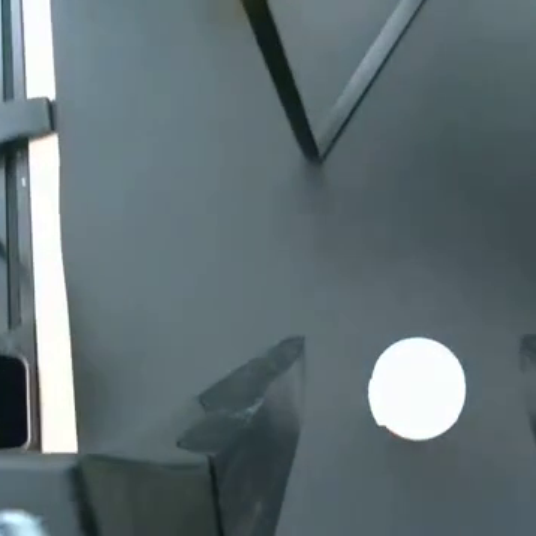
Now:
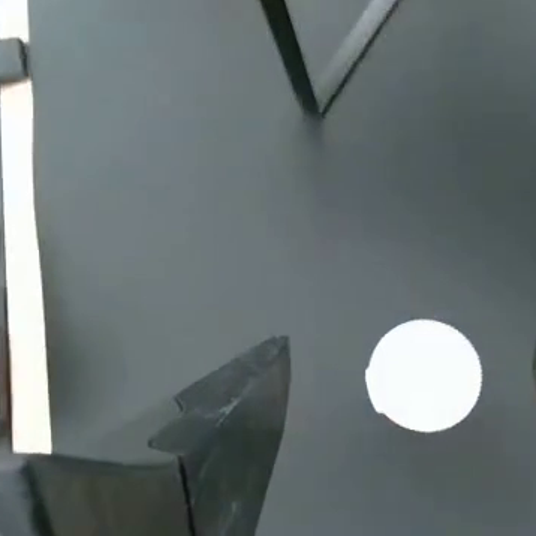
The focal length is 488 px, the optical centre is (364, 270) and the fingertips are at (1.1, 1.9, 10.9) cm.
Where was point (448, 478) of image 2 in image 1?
[441, 482]
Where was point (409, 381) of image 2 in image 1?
[405, 394]
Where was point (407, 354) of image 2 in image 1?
[402, 372]
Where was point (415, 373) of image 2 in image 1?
[410, 383]
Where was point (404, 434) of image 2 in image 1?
[402, 443]
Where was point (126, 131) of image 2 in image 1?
[146, 177]
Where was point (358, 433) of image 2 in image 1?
[362, 443]
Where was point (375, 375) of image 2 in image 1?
[376, 390]
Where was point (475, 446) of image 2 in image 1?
[464, 452]
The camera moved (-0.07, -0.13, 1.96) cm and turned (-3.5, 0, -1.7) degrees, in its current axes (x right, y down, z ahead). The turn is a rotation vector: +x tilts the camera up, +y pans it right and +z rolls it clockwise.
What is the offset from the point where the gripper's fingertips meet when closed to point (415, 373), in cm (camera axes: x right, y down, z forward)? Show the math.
Same point in image 1: (410, 383)
Lens distortion: small
Corrected for the turn = (410, 383) rotated by (3.5, 0, 1.7) degrees = (407, 353)
Shift in y = 353 − 373 = -20 px
Pixels from centre = 353 − 270 = 83 px
Depth = (focal length × move down − pixels from centre × move ahead) / shift = (488 × (-0.13) − 83 × 1.96) / (-20) = (-63.44 − 162.68) / (-20) = -226.12 / (-20) = 11.3 cm
Right of the camera = (x − centre x) × depth / focal length = (415 − 364) × 11.3 / 488 = 1.2 cm
Down from the camera = (y − centre y) × depth / focal length = (373 − 270) × 11.3 / 488 = 2.4 cm
From the fingertips = (right, down, depth) − fingertips = (1.2, 2.4, 11.3) − (1.1, 1.9, 10.9) = (0.1, 0.5, 0.4) cm
Would the fingertips close on that exact spot? yes
